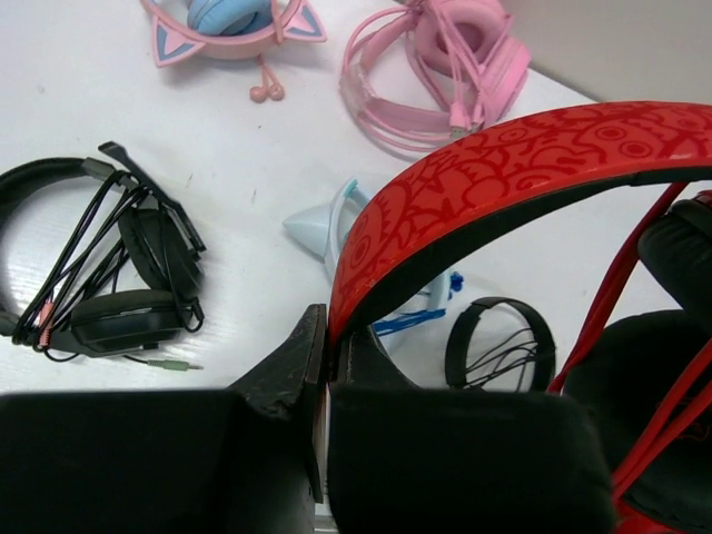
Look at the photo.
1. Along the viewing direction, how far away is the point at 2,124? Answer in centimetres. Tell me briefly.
38.8 cm from the camera.
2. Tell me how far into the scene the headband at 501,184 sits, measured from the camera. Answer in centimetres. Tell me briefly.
I'd say 9.1 cm.
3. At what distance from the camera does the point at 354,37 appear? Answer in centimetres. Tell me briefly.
The point at 354,37 sits about 48.4 cm away.
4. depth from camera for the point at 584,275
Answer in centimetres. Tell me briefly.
That's 57.7 cm.
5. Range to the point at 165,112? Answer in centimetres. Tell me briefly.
Approximately 43.8 cm.
